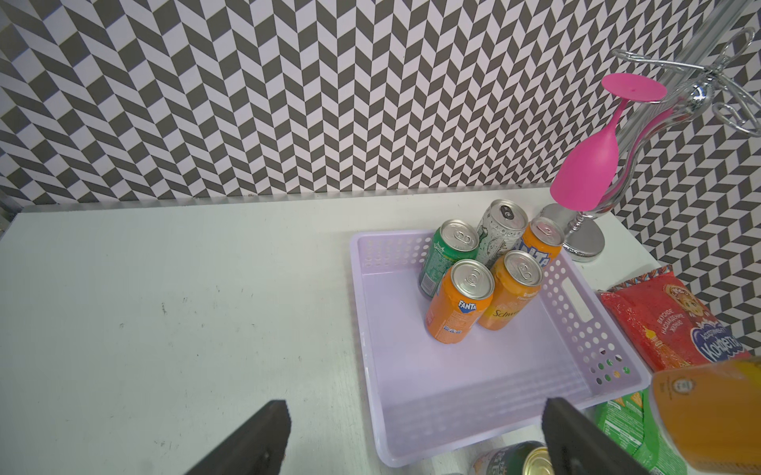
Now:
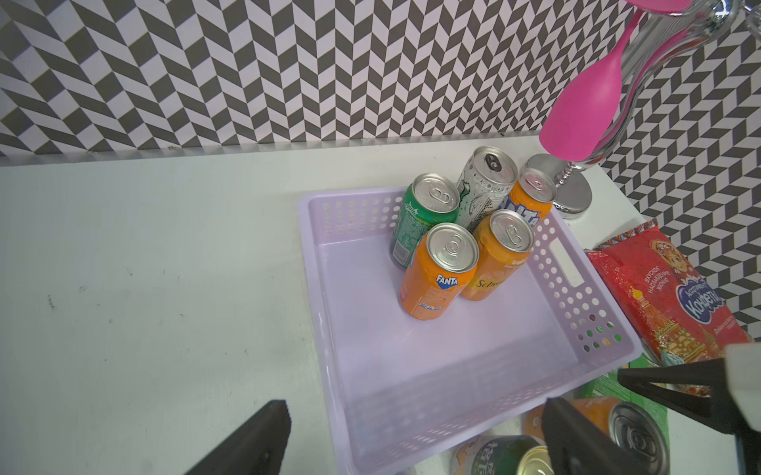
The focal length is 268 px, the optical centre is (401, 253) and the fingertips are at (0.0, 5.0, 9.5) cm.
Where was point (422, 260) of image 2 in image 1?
[447, 288]
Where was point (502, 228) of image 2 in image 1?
[515, 266]
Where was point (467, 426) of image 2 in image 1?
[481, 431]
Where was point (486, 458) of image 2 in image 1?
[498, 459]
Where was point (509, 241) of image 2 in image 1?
[521, 276]
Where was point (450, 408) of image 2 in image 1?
[468, 424]
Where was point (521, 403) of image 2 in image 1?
[530, 417]
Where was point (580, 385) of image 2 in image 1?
[589, 408]
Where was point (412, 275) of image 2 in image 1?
[438, 302]
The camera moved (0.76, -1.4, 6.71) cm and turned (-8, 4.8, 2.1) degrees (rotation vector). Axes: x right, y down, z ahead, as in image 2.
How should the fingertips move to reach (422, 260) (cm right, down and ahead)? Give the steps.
Same point in image 1: (447, 288)
Lens distortion: small, but non-square pixels can throw off triangulation
Estimated depth: about 25.7 cm
Right of the camera = (x - centre x) * depth / focal length = (422 - 401) * 25.7 / 268 = 2.0 cm
Down from the camera = (y - centre y) * depth / focal length = (260 - 253) * 25.7 / 268 = 0.7 cm
From the fingertips = (right, down, depth) - fingertips = (2.0, 0.7, 25.7) - (0.0, 5.0, 9.5) = (2.0, -4.3, 16.2) cm
Between the fingers? no
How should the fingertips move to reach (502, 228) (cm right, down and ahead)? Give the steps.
Same point in image 1: (515, 266)
Lens distortion: small
Corrected for the turn = (515, 266) rotated by (8, -4.8, -2.1) degrees = (489, 225)
Parallax in x = 489 - 502 = -13 px
Pixels from centre = 489 - 401 = 88 px
Depth = (focal length * move right - pixels from centre * move ahead) / parallax = (268 * 0.76 - 88 * 6.71) / (-13) = (203.68 - 590.48) / (-13) = -386.8 / (-13) = 29.8 cm
Right of the camera: about 11.2 cm
Down from the camera: about -2.6 cm
From the fingertips = (right, down, depth) - fingertips = (11.2, -2.6, 29.8) - (0.0, 5.0, 9.5) = (11.2, -7.6, 20.3) cm
Between the fingers? no
